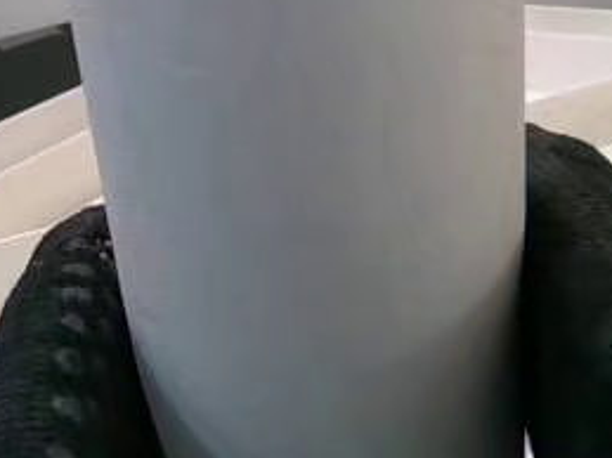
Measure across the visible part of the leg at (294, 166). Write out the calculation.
Physical size ≈ 3.0 cm
Edges: (103, 170), (524, 162)
Size in the image = √((524 − 103)² + (170 − 162)²) = 421 px
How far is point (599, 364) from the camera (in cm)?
6.4
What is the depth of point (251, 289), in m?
0.064
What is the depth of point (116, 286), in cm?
7.7
